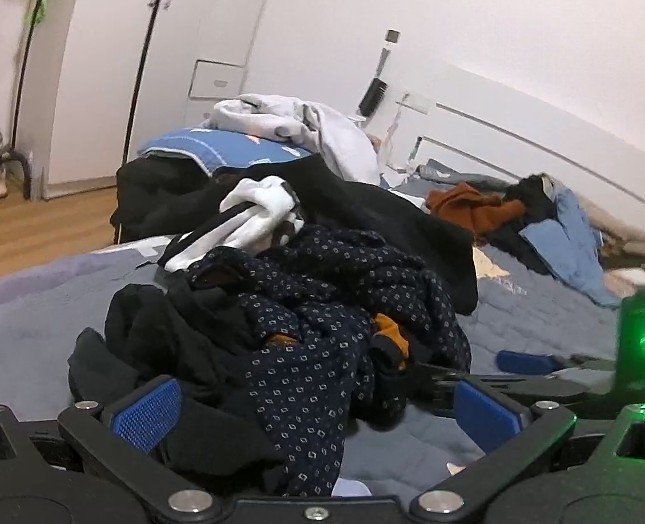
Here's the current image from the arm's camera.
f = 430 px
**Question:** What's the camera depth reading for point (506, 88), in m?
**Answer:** Seen from the camera, point (506, 88) lies at a depth of 1.65 m.

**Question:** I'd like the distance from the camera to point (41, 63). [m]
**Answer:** Looking through the camera, point (41, 63) is about 1.37 m away.

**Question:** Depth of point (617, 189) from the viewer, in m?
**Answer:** The distance between the camera and point (617, 189) comes out to 1.48 m.

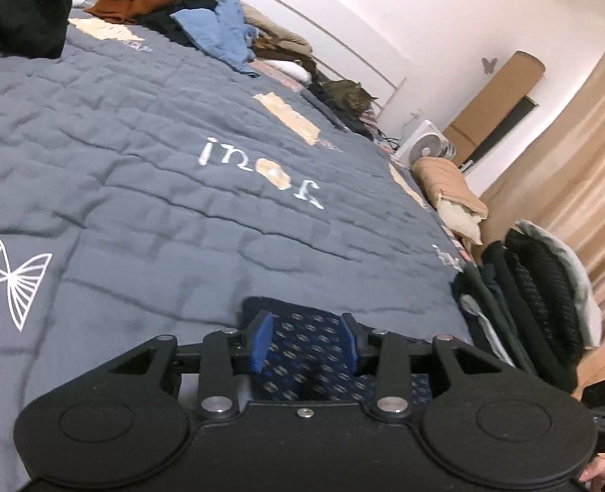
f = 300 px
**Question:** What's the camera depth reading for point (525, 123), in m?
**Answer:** Seen from the camera, point (525, 123) lies at a depth of 1.43 m.

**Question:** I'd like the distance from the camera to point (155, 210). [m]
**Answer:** Looking through the camera, point (155, 210) is about 0.23 m away.

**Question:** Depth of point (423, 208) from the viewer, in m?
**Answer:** The distance between the camera and point (423, 208) comes out to 0.99 m.

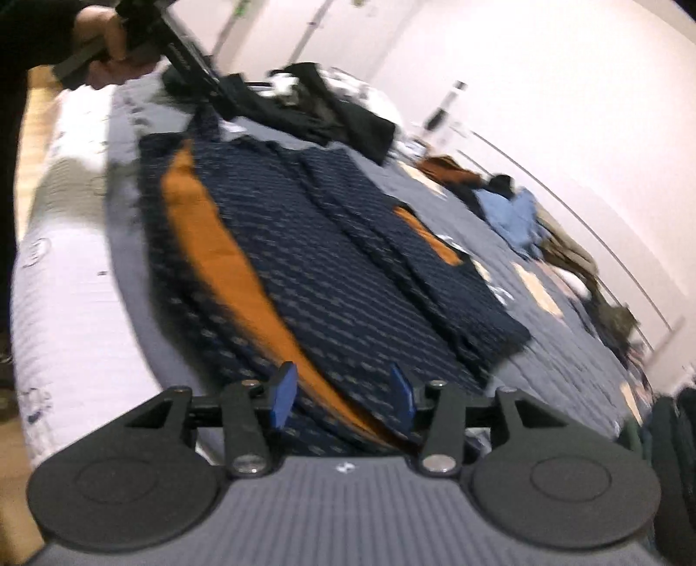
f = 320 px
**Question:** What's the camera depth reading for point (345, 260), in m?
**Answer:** Seen from the camera, point (345, 260) lies at a depth of 0.34 m.

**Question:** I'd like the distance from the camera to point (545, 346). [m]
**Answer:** Looking through the camera, point (545, 346) is about 0.52 m away.

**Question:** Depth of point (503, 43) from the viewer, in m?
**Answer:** The distance between the camera and point (503, 43) comes out to 1.57 m.

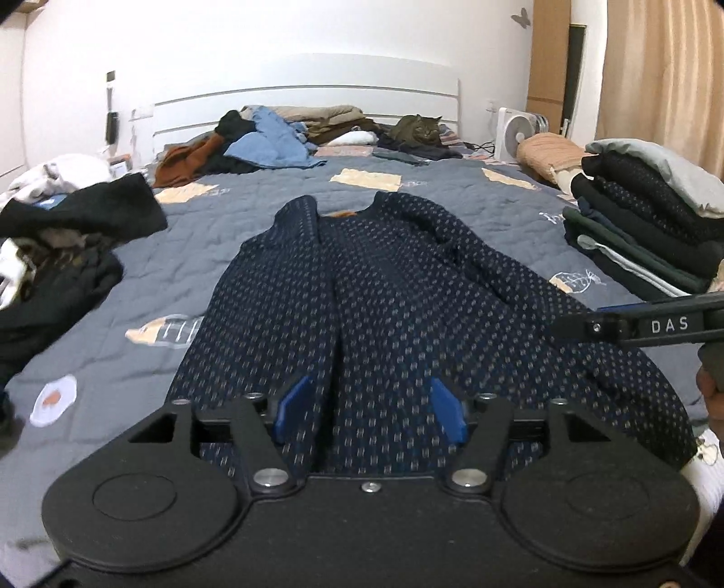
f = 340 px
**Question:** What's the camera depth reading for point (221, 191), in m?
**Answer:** Seen from the camera, point (221, 191) lies at a depth of 0.82 m.

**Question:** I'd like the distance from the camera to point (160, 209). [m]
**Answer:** Looking through the camera, point (160, 209) is about 0.57 m away.

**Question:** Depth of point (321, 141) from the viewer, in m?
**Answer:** The distance between the camera and point (321, 141) comes out to 1.43 m.

